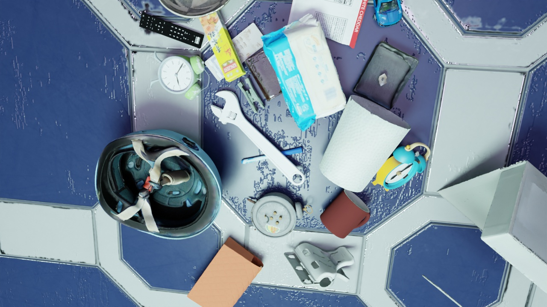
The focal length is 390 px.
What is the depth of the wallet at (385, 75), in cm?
79.4
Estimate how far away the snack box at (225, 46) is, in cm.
80.7
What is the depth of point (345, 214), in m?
0.835
